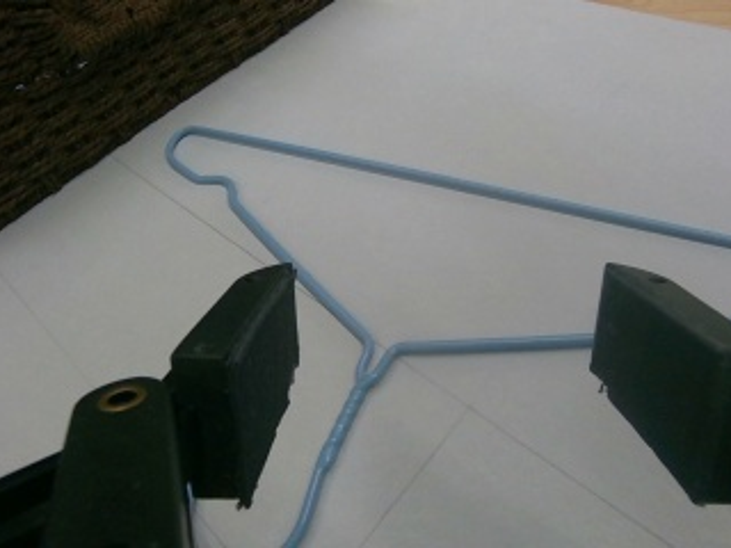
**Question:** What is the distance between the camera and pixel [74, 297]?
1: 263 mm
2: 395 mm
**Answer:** 1: 263 mm

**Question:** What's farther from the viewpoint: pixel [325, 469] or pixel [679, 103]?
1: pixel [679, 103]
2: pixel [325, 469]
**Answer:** 1: pixel [679, 103]

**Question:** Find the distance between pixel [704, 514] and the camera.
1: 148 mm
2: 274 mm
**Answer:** 1: 148 mm

